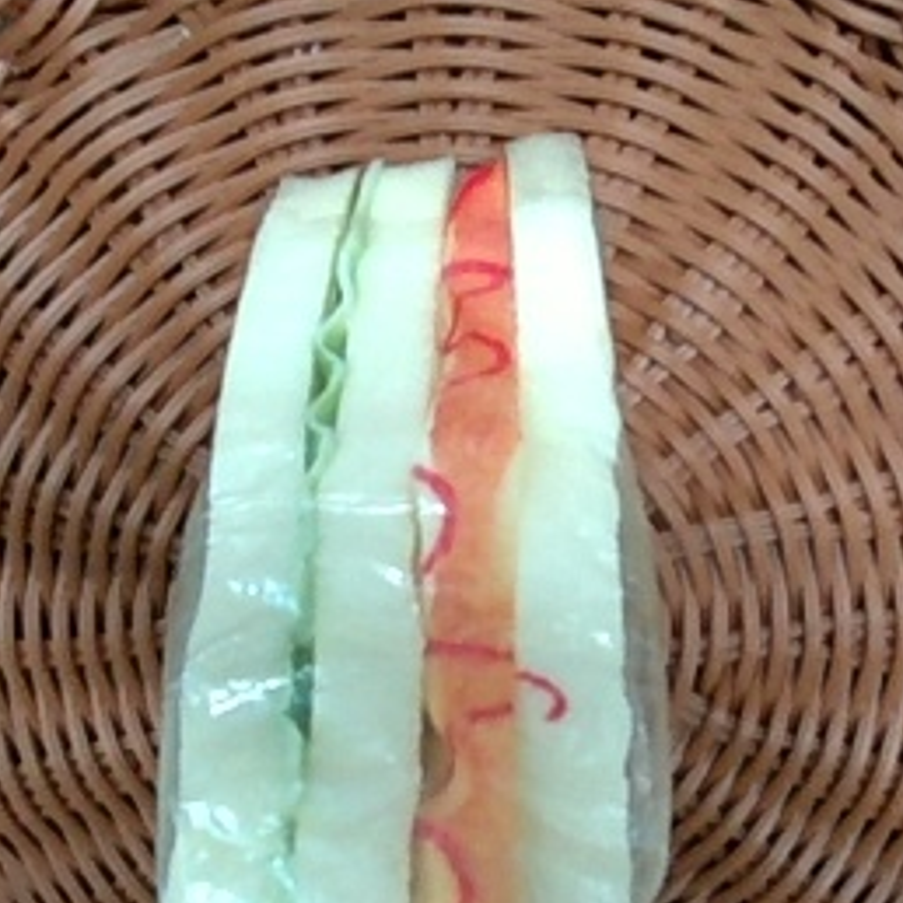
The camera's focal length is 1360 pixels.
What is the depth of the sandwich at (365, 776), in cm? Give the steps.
Actual size: about 5.6 cm
Edges: (164, 762), (667, 799)
Size in pixels = sqrt((667 - 164)^2 + (799 - 762)^2) = 504 px
Distance = focal length * actual size / size in pixels = 1360 * 5.6 / 504 = 15.1 cm
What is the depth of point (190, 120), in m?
0.21
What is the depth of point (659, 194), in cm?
21.0
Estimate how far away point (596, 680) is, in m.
0.15
